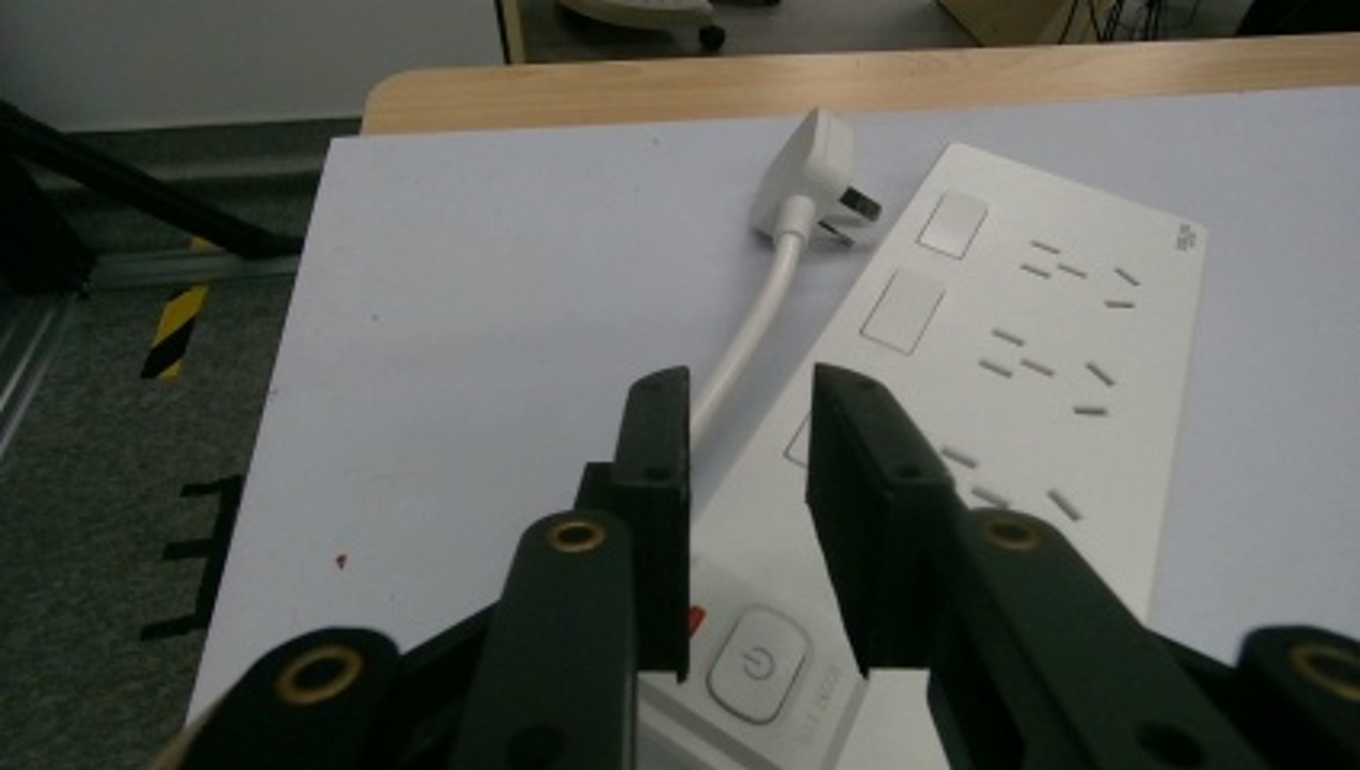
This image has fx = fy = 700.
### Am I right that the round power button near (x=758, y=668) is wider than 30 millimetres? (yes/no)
No.

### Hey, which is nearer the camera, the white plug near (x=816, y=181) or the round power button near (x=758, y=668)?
The round power button.

